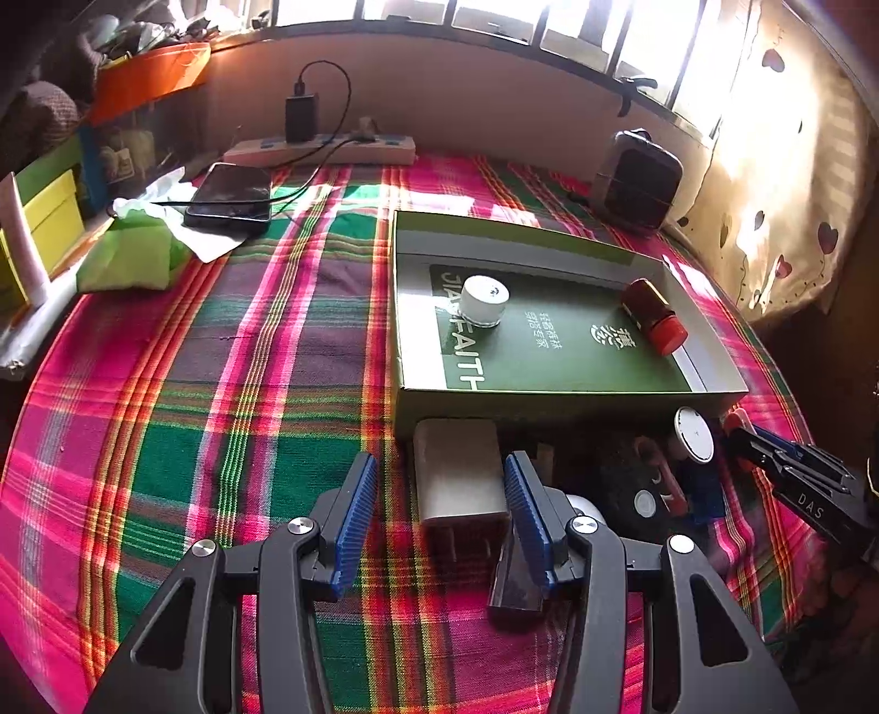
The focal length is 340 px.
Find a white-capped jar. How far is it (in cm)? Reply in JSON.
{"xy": [484, 301], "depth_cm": 18.4}
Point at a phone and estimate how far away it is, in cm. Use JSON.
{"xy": [231, 195], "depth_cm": 22.8}
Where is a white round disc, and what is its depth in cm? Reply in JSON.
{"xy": [694, 434], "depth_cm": 13.7}
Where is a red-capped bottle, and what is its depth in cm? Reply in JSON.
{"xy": [655, 314], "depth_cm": 20.9}
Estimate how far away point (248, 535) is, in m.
0.108
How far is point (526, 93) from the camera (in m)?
0.390
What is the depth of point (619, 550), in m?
0.064
